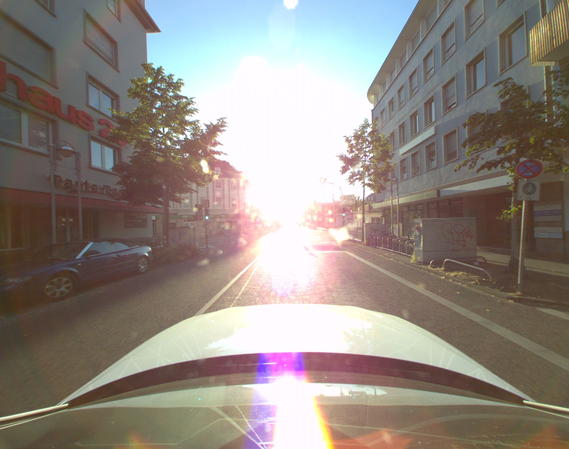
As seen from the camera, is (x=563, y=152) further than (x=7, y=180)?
No

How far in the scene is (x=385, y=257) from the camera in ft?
31.6

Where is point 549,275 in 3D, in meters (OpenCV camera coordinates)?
(6.78, 1.33, 5.53)

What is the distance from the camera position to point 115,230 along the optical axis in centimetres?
1209

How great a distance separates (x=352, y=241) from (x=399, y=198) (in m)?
4.78

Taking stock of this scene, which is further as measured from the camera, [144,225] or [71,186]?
[144,225]

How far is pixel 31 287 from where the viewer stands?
14.6ft

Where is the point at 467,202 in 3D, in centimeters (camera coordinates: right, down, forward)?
(989, -112, 1179)

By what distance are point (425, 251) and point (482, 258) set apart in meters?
1.73

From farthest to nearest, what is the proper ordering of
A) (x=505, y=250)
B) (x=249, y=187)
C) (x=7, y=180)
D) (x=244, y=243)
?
(x=249, y=187)
(x=244, y=243)
(x=505, y=250)
(x=7, y=180)

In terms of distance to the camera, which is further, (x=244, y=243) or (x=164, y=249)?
(x=244, y=243)

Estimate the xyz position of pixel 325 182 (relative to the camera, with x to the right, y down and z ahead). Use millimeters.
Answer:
(3664, -4041, 21156)

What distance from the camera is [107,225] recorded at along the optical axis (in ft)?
38.1

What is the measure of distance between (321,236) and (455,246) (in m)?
17.5

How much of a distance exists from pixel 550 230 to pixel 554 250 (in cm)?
76

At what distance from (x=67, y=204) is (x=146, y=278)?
14.4 feet

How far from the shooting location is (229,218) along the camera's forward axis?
130ft

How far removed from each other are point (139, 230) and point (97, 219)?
3.05m

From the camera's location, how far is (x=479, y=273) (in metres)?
5.73

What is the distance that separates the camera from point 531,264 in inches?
272

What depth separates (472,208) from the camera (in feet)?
38.2

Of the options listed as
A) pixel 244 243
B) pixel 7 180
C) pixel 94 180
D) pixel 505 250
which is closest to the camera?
pixel 7 180

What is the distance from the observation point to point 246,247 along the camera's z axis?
15216 mm
